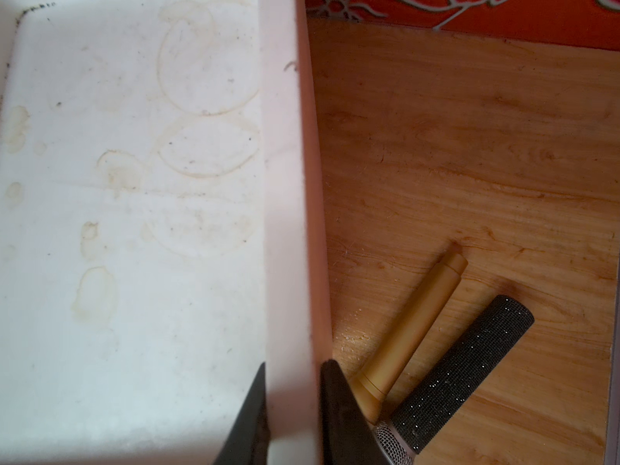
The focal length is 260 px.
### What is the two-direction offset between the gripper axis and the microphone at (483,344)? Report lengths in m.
Right: 0.195 meters, then down: 0.140 meters.

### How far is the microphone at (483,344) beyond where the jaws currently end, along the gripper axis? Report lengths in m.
Around 0.136 meters.

